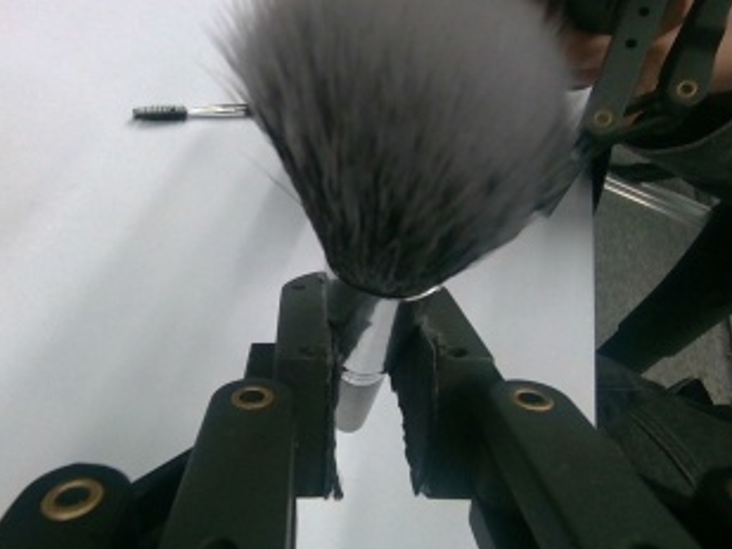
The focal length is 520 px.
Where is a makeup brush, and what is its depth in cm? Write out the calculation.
Location: (403, 91)
Endpoints: (306, 214), (567, 135)
Apparent size = sqrt((567 - 306)^2 + (214 - 135)^2) = 273 px
Real size ≈ 3.5 cm
Distance = focal length * real size / apparent size = 520 * 3.5 / 273 = 6.7 cm
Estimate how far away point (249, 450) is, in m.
0.062
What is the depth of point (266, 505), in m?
0.054
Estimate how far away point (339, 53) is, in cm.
6.2
